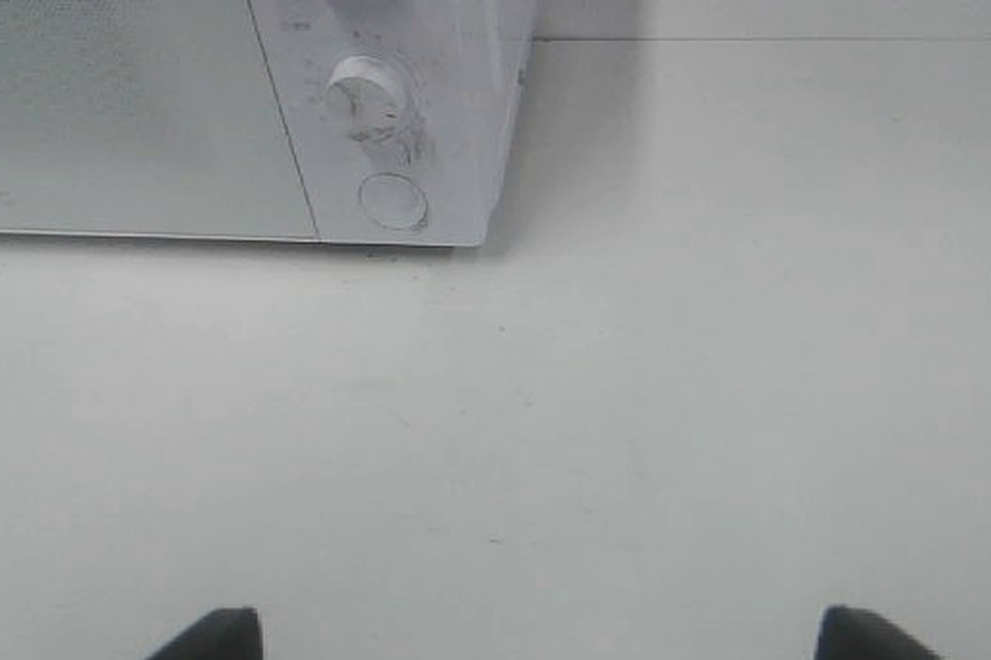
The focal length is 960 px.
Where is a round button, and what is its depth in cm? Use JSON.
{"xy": [395, 204], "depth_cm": 50.5}
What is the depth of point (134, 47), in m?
0.453
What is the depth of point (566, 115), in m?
0.630
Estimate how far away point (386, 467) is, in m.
0.452
